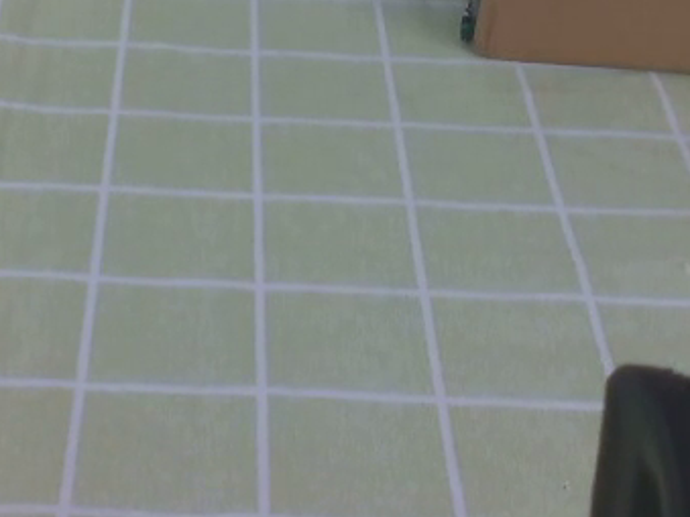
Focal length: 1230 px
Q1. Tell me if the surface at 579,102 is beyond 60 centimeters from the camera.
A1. no

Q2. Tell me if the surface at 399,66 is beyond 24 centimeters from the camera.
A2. yes

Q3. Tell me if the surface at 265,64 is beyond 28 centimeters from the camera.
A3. yes

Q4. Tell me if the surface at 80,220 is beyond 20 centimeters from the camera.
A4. yes

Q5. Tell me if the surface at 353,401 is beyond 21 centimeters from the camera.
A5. yes

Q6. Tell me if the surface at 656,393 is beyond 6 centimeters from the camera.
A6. yes

